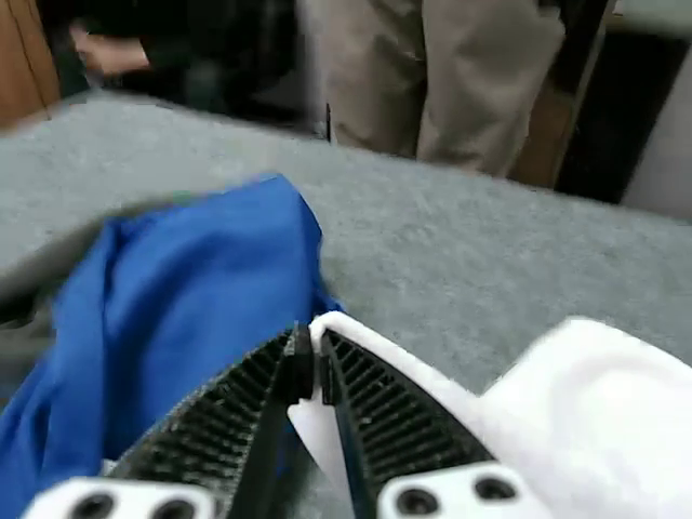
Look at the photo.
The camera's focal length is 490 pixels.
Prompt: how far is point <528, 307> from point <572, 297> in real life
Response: 2.8 cm

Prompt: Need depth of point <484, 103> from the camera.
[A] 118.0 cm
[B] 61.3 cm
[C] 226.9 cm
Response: B

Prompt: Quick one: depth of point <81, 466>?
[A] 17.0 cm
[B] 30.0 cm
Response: A

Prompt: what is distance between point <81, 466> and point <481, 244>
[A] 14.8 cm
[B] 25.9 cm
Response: B

